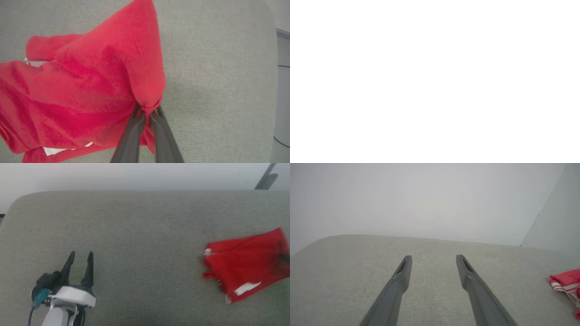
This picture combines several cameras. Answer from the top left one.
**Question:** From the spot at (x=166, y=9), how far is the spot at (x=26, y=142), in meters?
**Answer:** 0.296 meters

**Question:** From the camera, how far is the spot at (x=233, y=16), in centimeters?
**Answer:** 22.3 centimeters

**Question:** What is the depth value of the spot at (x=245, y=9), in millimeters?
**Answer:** 231 millimeters

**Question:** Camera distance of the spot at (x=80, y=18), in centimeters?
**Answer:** 18.9 centimeters

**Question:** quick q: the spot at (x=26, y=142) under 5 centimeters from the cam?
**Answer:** no

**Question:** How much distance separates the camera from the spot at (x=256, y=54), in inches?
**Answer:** 8.2 inches

